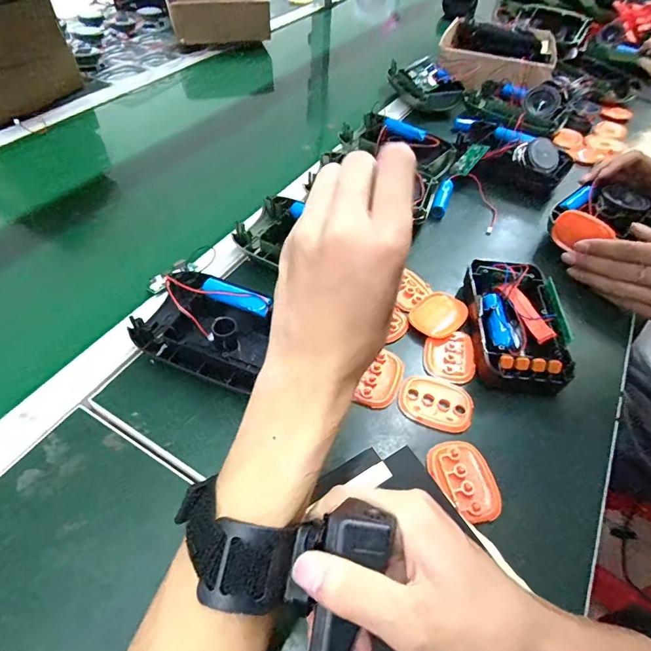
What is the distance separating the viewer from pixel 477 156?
0.590 meters

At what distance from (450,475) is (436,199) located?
1.216 feet

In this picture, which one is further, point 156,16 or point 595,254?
point 156,16

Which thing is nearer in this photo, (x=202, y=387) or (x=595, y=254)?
(x=202, y=387)

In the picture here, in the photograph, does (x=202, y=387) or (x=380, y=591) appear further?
(x=202, y=387)

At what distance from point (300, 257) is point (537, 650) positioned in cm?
21.4

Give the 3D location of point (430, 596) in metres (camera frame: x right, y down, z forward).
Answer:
(0.047, 0.122, 0.192)

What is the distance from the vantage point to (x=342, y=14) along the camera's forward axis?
188.8cm

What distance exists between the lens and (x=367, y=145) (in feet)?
1.971

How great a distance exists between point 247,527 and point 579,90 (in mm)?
907

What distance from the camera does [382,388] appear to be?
0.381 metres

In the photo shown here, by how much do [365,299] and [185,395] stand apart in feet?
0.760

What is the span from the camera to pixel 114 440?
0.344m

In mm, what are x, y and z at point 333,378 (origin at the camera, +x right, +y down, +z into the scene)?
(4, 27, 218)

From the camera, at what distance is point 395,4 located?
1736 millimetres

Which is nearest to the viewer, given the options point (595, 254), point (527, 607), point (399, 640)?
point (399, 640)

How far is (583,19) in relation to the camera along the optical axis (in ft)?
3.200

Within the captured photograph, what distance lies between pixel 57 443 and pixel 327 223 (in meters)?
0.291

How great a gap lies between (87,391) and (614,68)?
119.3 cm

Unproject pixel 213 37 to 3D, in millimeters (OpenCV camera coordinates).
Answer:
(-234, -604, 898)

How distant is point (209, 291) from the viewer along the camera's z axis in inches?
15.70

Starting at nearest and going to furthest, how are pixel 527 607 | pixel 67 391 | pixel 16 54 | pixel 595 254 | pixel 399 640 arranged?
1. pixel 399 640
2. pixel 527 607
3. pixel 67 391
4. pixel 595 254
5. pixel 16 54

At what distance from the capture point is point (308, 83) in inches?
51.15
